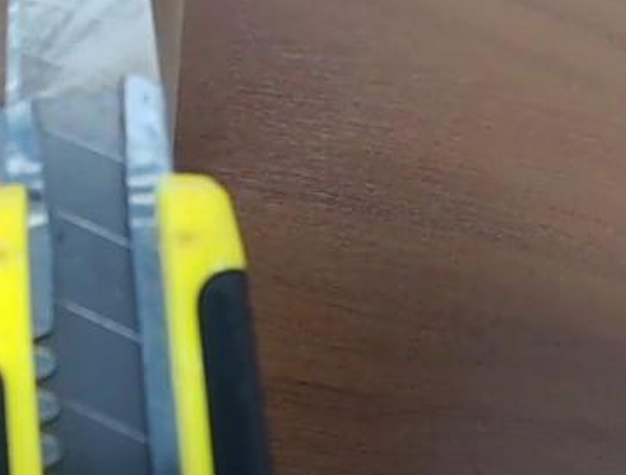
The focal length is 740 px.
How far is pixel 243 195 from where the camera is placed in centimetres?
25.4

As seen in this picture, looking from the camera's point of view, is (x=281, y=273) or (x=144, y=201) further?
(x=281, y=273)

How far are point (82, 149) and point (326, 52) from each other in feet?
0.72

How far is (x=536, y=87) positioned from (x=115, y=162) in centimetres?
27.0

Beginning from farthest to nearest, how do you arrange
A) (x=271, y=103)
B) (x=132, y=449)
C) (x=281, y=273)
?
(x=271, y=103), (x=281, y=273), (x=132, y=449)

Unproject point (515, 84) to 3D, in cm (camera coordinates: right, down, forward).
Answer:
(9.1, -6.9, 30.6)

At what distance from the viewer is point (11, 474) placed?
0.06 metres

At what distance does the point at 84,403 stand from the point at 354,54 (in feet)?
0.79

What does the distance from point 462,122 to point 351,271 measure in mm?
84

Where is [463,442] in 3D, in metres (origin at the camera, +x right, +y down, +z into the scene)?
(0.055, 0.070, 0.248)

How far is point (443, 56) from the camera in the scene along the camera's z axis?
0.30 metres

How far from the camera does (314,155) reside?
10.50 inches

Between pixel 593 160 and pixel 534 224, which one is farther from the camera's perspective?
pixel 593 160

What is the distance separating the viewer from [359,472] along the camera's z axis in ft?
0.77

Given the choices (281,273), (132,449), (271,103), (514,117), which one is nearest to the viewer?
(132,449)

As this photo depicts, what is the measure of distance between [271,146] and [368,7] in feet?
0.28

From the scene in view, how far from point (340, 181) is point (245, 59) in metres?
0.06

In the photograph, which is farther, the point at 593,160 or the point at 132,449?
the point at 593,160

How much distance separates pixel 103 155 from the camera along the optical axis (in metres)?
0.08

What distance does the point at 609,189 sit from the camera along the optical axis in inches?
11.94

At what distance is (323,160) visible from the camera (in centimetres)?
26.7

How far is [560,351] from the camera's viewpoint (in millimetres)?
271

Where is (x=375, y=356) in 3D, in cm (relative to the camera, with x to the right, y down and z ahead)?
(2.2, 4.0, 24.9)
